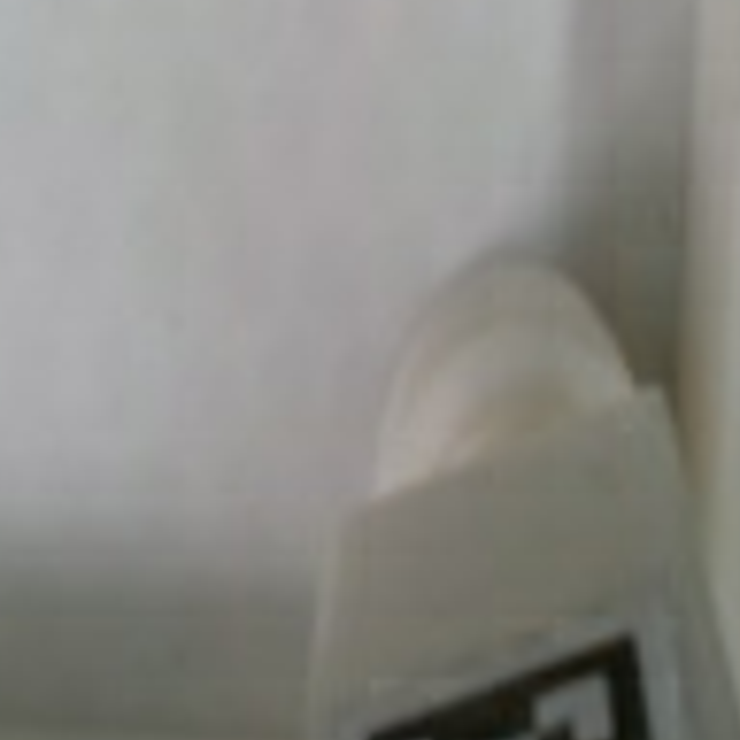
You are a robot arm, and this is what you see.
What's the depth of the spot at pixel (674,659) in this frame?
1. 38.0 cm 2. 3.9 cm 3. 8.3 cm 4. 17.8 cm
3
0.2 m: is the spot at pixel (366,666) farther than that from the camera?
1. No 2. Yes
1
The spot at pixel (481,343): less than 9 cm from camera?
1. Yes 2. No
2
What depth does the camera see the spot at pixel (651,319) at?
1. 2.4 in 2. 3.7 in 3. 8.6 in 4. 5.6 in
4
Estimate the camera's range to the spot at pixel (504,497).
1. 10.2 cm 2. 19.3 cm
1
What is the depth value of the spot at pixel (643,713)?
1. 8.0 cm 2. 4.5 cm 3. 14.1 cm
1
